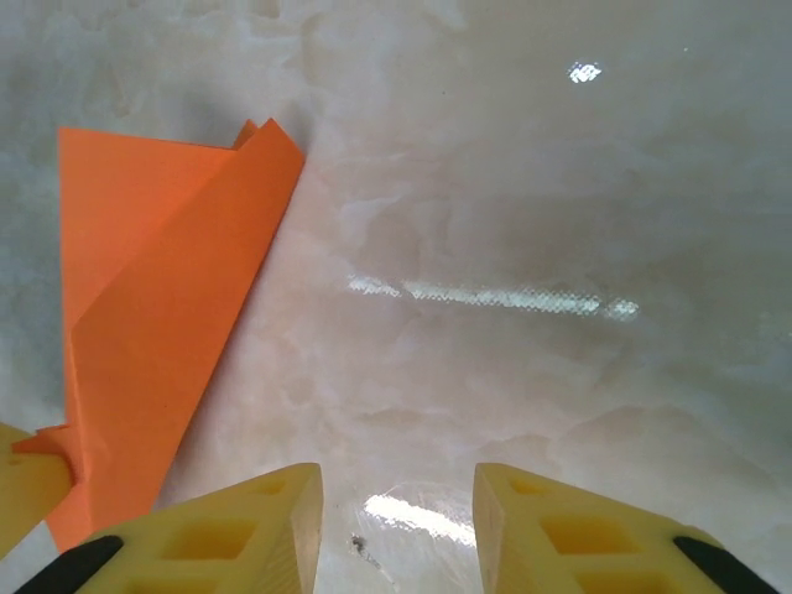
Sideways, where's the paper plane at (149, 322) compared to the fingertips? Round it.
8cm left.
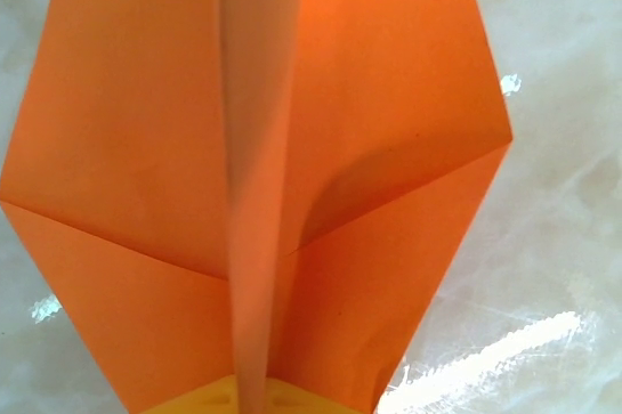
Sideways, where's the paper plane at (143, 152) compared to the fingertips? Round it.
2cm left.
